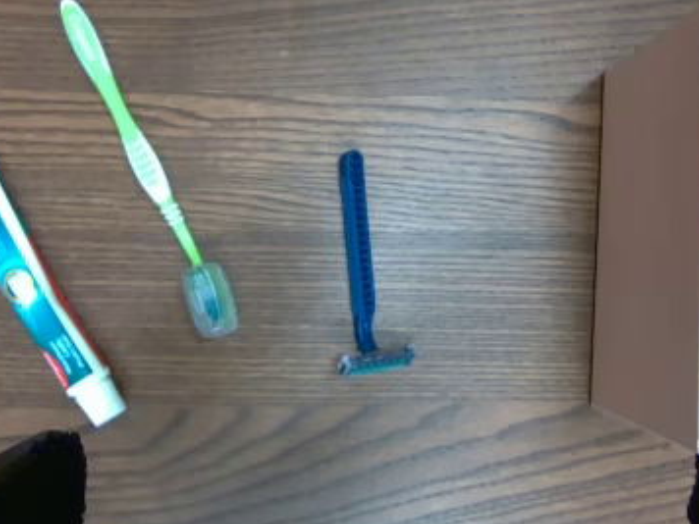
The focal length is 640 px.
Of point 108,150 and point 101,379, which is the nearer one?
point 101,379

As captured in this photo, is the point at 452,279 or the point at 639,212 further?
the point at 452,279

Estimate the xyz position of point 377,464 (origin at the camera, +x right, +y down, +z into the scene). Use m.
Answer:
(0.015, 0.105, 0.334)

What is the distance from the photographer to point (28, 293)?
307 mm

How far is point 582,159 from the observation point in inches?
13.55

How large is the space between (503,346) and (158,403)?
0.181 m

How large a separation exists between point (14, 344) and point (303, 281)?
14.6 centimetres

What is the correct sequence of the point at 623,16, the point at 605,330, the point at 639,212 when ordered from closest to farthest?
the point at 639,212, the point at 605,330, the point at 623,16

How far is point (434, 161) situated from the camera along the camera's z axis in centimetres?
34.0

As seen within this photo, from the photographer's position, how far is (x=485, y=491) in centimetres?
33.7

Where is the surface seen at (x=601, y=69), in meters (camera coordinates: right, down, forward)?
(0.142, -0.108, 0.346)

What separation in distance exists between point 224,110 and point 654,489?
0.309 metres

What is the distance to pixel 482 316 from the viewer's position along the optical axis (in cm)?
33.9

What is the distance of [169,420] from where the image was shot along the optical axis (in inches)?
12.98

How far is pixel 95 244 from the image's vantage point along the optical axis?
33.0 cm

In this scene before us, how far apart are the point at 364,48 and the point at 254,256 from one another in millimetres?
126

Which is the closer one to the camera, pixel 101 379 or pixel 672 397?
pixel 672 397

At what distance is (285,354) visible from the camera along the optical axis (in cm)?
33.3

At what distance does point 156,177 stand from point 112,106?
43mm

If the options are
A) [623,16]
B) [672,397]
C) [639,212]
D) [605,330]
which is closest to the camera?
[672,397]

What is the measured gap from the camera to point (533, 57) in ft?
1.129

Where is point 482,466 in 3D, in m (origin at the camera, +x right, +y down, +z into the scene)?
(0.070, 0.108, 0.337)

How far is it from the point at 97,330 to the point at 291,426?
10.9cm
